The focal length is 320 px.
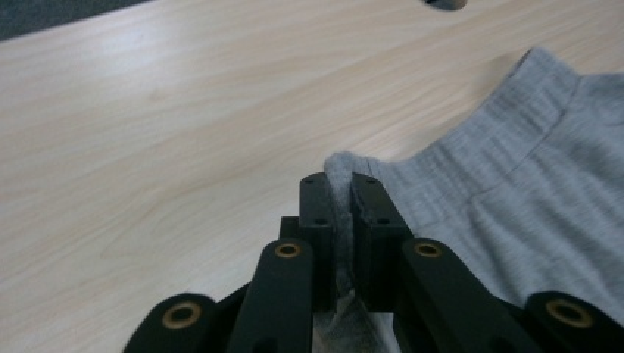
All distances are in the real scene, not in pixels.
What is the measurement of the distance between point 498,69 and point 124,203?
0.928 feet

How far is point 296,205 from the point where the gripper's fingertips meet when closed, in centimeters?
7.7

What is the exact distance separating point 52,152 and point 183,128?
7.3 cm

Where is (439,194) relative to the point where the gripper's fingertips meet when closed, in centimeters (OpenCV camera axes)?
(6.5, 0.3, 7.5)

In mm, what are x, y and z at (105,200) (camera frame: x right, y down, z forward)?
(-115, 13, 176)

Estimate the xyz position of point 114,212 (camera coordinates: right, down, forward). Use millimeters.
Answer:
(-108, 20, 174)

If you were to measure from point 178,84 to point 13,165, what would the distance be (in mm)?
102

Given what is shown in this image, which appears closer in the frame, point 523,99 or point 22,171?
point 22,171

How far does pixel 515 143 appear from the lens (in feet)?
0.673

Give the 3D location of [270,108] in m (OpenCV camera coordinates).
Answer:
(-0.028, -0.046, 0.213)

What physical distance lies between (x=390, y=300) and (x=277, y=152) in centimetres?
13.6

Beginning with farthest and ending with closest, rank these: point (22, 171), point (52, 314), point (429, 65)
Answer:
point (429, 65) > point (22, 171) > point (52, 314)

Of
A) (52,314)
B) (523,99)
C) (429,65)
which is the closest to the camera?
(52,314)

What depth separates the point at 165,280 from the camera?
0.536ft

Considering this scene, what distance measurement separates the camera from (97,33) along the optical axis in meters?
0.222

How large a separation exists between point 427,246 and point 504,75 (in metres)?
0.240

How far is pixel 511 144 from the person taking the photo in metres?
0.204

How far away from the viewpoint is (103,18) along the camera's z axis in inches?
8.99

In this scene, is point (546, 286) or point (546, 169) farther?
point (546, 169)

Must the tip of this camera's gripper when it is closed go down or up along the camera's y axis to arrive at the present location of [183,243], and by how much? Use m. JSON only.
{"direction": "down", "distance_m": 0.028}

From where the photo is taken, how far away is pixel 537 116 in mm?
211

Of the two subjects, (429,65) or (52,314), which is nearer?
(52,314)

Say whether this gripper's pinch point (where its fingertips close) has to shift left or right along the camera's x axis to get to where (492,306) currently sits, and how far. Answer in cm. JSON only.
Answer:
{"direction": "right", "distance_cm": 2.1}

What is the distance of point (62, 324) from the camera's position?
15.0cm

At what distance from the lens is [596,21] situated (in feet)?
0.962

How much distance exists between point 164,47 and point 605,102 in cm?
31.0

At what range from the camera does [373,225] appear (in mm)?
76
